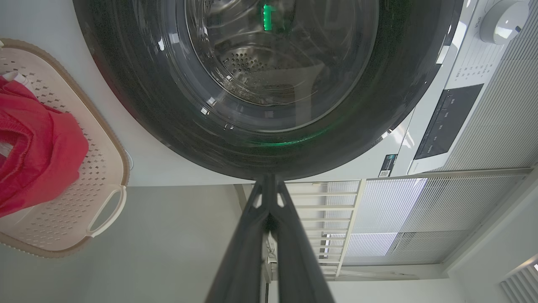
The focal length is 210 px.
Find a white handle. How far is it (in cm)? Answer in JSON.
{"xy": [118, 187], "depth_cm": 43.0}
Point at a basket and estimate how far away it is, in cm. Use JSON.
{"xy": [47, 229], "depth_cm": 34.9}
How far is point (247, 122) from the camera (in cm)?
39.7
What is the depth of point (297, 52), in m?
0.330
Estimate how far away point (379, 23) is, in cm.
26.6
